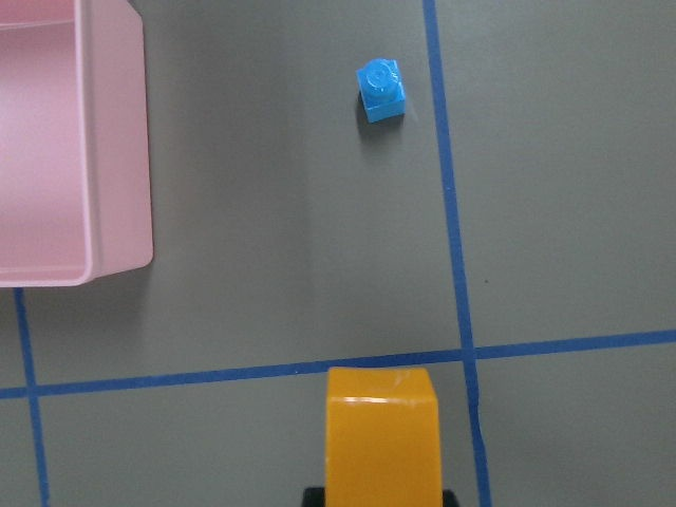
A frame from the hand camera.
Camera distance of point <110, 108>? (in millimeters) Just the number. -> 363
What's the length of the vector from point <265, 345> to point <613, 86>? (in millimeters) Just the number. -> 348
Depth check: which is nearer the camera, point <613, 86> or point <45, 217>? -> point <613, 86>
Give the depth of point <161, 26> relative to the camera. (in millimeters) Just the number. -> 426
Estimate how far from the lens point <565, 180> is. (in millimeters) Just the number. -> 385
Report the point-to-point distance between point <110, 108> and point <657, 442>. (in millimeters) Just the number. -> 490
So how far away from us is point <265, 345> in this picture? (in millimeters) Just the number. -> 417
